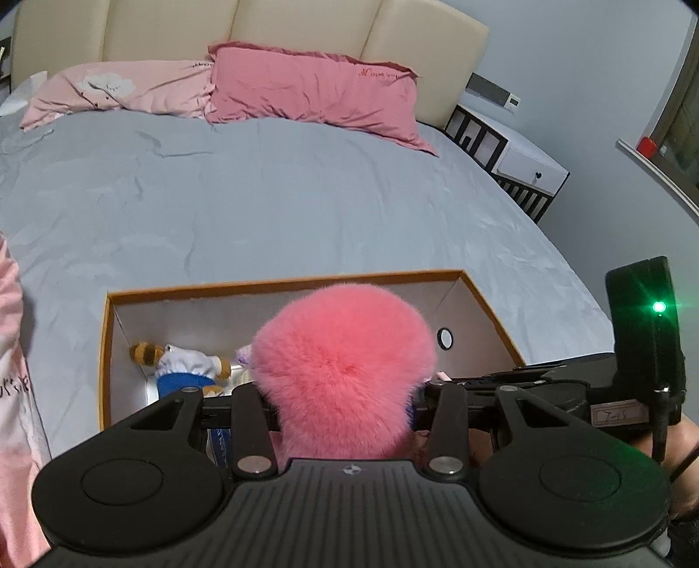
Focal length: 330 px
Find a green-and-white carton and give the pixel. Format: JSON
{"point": null}

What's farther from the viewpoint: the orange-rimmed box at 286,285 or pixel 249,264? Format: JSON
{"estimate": "pixel 249,264"}

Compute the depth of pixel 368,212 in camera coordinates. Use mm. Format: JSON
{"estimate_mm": 559}

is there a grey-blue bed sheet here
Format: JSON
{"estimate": true}

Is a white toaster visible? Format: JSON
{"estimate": false}

